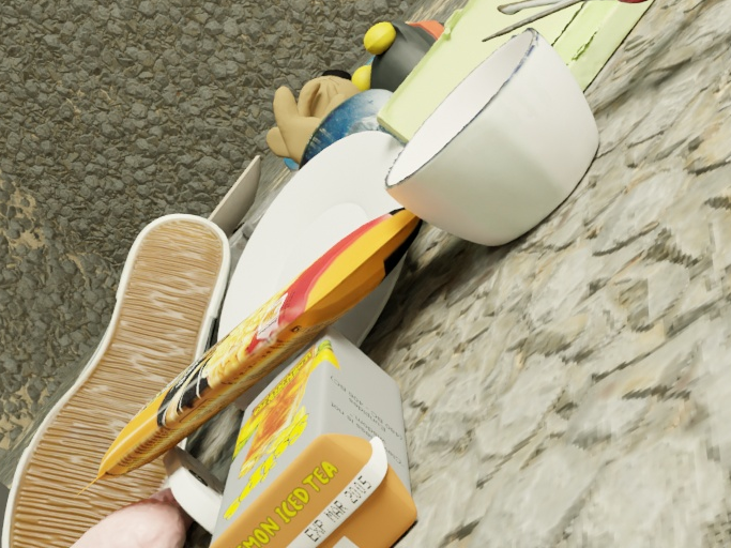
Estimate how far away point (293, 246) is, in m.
0.66
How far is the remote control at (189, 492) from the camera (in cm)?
54.0
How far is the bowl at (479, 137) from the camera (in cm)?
51.9
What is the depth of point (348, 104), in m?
1.15
